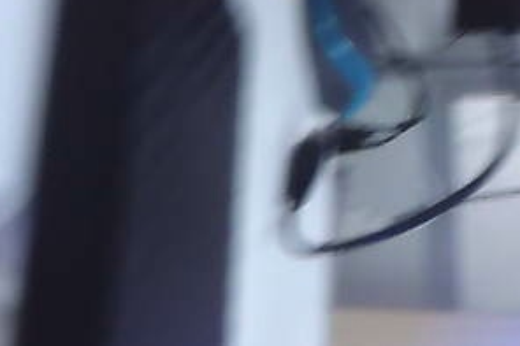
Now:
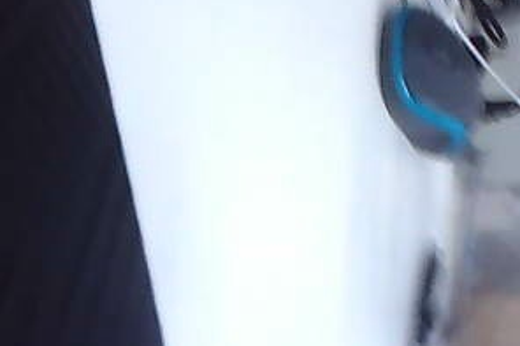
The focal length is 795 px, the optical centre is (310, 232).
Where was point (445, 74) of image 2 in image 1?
[361, 30]
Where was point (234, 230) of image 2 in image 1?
hidden
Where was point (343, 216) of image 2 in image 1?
[279, 117]
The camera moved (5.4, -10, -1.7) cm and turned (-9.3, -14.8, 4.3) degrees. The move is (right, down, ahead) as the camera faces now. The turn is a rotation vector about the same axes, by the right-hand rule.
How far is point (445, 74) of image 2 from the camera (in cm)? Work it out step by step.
Same point in image 1: (361, 30)
Lens distortion: small
Without the rotation = (361, 30) rotated by (9.3, 14.8, -4.3) degrees = (563, -142)
Disparity in y = -142 − 74 = -216 px
Pixels from centre = -142 − 232 = -374 px
Depth = (focal length × move down − pixels from centre × move ahead) / disparity = (795 × (-10) − (-374) × (-1.7)) / (-216) = (-7950 − 635.8) / (-216) = -8585.8 / (-216) = 39.7 cm
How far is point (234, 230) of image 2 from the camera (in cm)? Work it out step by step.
Same point in image 1: hidden, so can't triangulate
Depth by eye ≈ 24.7 cm
